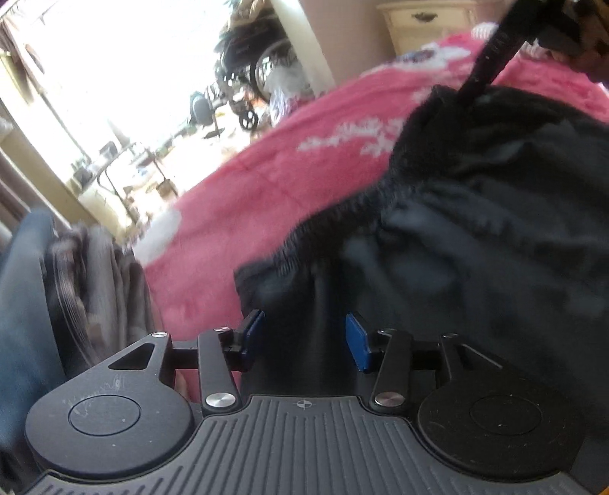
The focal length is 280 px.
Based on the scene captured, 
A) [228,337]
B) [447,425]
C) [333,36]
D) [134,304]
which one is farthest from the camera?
[333,36]

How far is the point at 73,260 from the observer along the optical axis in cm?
16.9

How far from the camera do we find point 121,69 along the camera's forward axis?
1764 millimetres

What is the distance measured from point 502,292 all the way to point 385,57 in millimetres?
1557

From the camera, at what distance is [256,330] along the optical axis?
0.380 feet

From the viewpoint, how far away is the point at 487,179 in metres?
0.158

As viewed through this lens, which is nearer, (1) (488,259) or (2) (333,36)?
(1) (488,259)

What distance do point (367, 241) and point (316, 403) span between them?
0.124 meters

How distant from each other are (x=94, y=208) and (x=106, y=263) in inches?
63.34

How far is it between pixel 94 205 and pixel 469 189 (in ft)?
6.066

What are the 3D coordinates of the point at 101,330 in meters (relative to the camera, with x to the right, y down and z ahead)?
(-0.132, 0.052, 0.143)

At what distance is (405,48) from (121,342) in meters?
1.586

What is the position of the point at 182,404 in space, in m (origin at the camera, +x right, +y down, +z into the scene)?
(-0.029, 0.037, 0.056)

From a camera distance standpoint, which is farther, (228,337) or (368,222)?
(368,222)

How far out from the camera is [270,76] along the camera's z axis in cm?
145.1

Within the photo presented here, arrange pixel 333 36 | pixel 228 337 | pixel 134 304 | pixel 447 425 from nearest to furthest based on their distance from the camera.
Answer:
pixel 447 425 < pixel 228 337 < pixel 134 304 < pixel 333 36

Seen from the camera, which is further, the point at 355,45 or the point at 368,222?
the point at 355,45

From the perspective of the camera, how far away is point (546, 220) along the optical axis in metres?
0.117

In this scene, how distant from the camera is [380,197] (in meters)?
0.185

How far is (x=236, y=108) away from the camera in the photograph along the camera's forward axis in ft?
5.625

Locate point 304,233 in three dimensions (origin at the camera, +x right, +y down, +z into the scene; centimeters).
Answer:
(-0.1, -1.0, 17.5)

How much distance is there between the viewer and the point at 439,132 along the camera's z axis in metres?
0.188

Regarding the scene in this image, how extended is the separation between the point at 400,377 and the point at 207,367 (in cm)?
5.5
